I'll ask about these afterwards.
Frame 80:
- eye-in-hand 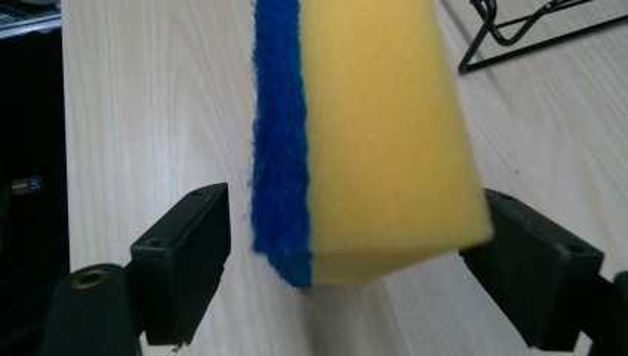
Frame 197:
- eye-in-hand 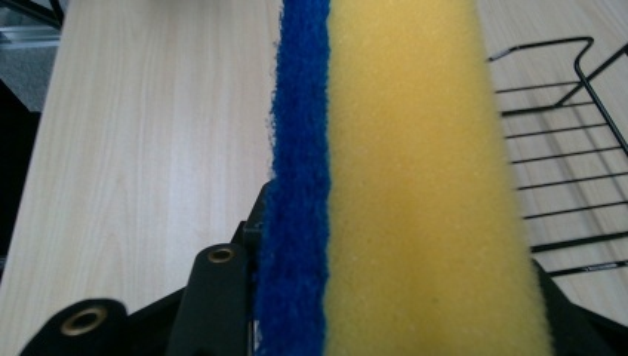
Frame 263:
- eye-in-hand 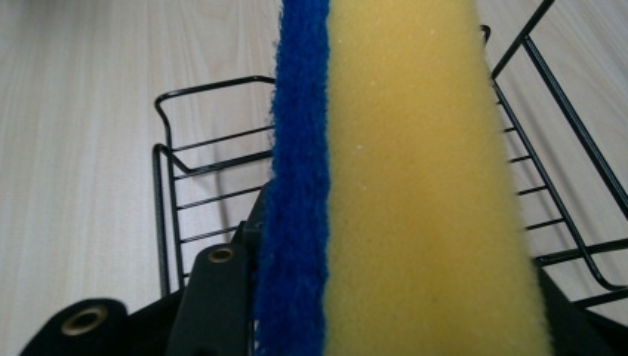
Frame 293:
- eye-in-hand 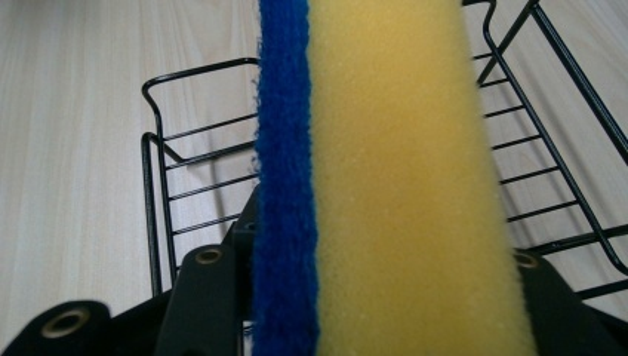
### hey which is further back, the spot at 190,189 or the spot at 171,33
the spot at 171,33

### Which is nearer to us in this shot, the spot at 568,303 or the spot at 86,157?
the spot at 568,303

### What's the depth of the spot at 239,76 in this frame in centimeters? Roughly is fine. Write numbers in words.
twenty-three centimetres

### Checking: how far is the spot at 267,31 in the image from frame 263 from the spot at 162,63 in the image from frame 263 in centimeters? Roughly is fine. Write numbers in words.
nine centimetres

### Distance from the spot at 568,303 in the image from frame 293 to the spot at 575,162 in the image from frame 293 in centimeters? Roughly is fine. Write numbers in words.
seventeen centimetres

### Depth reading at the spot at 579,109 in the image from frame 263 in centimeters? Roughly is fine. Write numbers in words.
twenty-two centimetres

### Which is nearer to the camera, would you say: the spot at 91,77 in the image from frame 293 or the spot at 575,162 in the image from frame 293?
the spot at 575,162 in the image from frame 293

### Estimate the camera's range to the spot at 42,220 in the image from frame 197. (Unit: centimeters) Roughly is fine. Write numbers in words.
twenty-three centimetres

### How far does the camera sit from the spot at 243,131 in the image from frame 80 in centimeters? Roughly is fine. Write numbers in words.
eighteen centimetres

